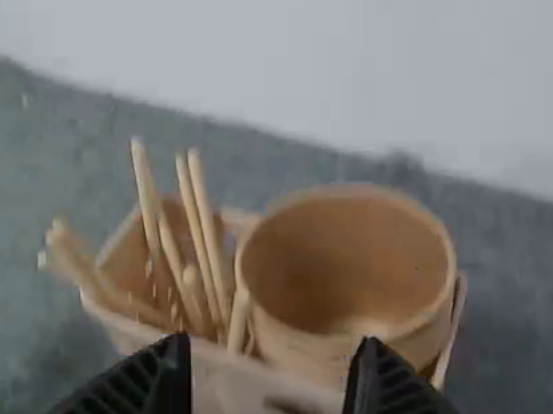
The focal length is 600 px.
Seen from the camera, the surface at (x=79, y=377) lies at a depth of 39 centimeters.
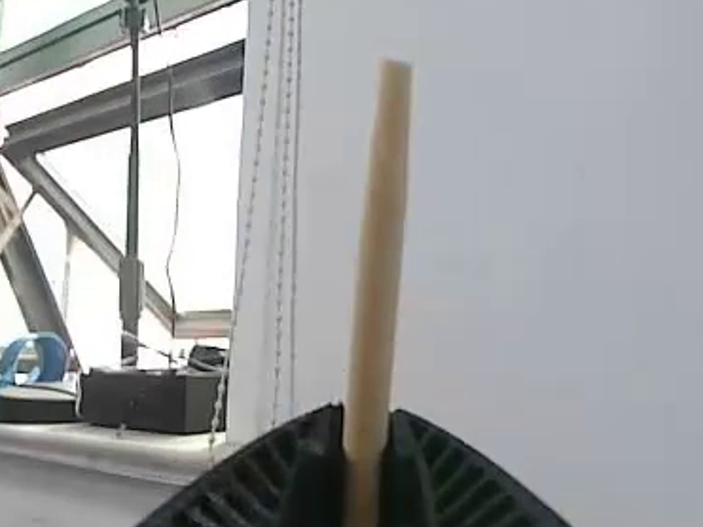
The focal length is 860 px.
Seen from the camera, the surface at (x=266, y=19) lies at a depth of 65 centimeters.
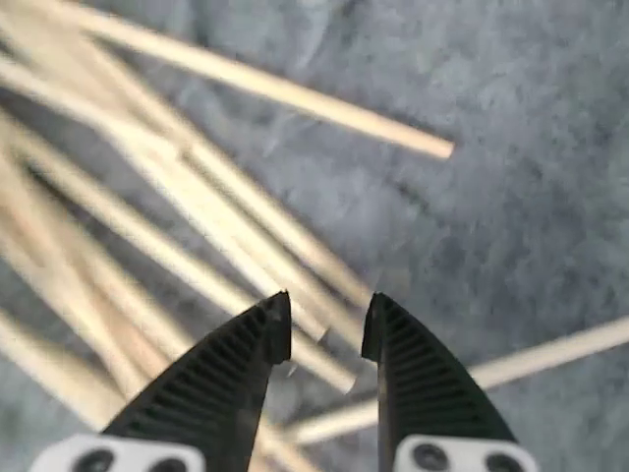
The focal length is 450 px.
Seen from the camera, the surface at (x=272, y=348) lies at a depth of 11 centimeters.
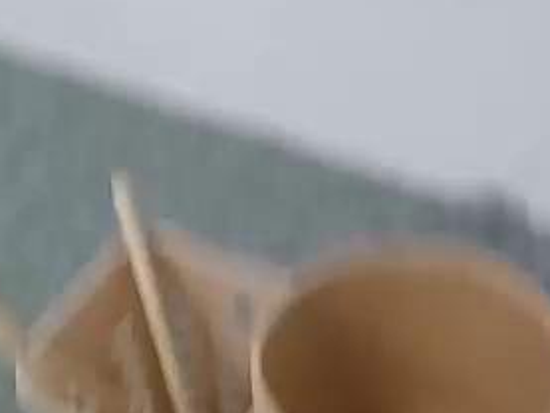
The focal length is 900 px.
Seen from the camera, the surface at (x=318, y=219) lies at a depth of 49 centimeters.
